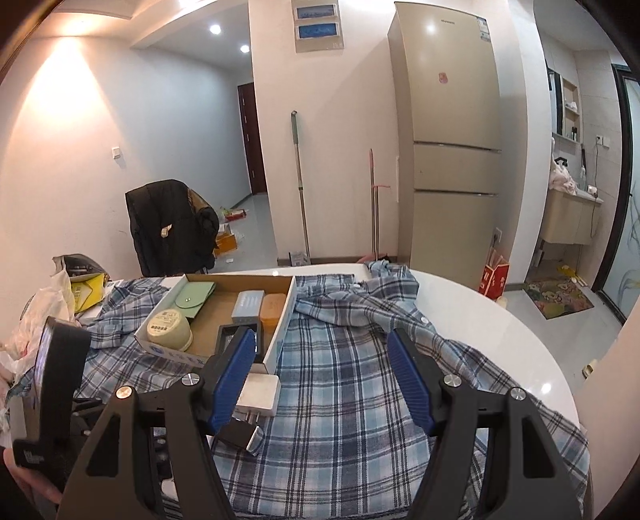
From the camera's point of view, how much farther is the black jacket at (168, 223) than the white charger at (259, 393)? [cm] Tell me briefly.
Depth-wise, the black jacket at (168, 223) exceeds the white charger at (259, 393) by 110.4 centimetres.

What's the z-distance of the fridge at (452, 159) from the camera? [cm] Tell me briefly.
Measured from the camera, the fridge at (452, 159) is 101.4 centimetres away.

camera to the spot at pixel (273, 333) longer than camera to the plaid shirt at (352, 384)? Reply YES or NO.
YES

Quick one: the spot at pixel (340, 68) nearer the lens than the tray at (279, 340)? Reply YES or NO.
NO

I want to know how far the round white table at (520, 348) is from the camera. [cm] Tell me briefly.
The round white table at (520, 348) is at a depth of 26.6 centimetres.

